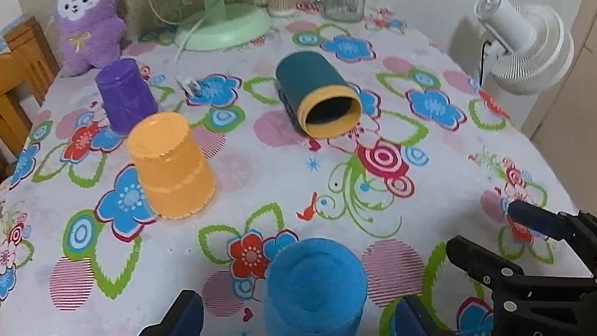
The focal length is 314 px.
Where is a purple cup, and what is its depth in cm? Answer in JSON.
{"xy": [125, 102], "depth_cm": 30.2}
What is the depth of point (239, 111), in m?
0.354
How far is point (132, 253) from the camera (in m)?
0.255
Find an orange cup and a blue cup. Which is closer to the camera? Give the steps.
Orange cup: pixel (171, 172), depth ~ 22.8 cm
Blue cup: pixel (314, 304), depth ~ 15.4 cm
Depths: 15.4 < 22.8
Closer to the camera: blue cup
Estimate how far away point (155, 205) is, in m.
0.255
